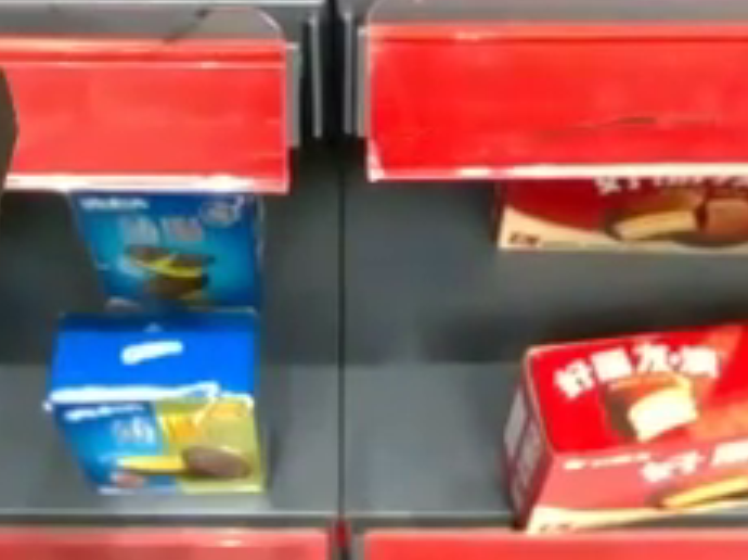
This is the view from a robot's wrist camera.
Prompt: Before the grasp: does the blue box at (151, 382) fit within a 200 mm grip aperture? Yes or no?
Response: Yes

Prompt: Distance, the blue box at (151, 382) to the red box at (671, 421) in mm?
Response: 238 mm

